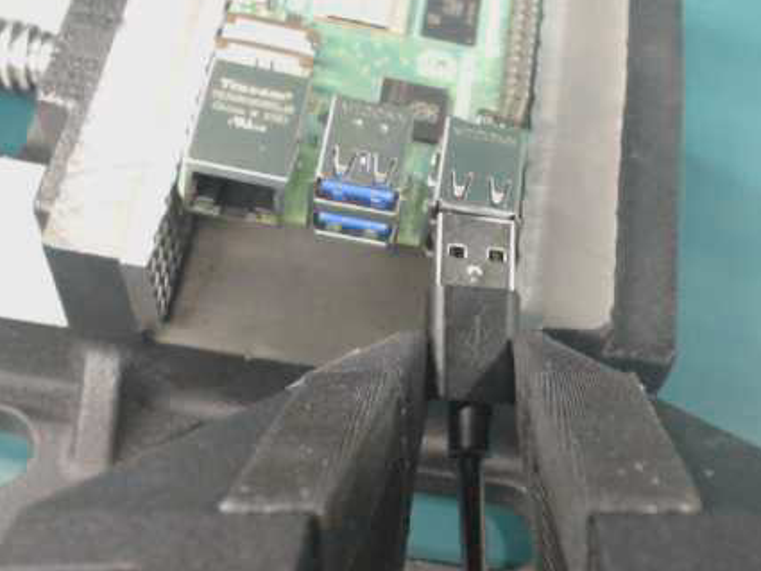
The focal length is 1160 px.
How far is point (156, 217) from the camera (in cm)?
15.9
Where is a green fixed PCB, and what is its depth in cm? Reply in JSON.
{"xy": [403, 13], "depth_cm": 19.0}
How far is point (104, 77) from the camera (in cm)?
17.0
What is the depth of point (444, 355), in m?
0.17
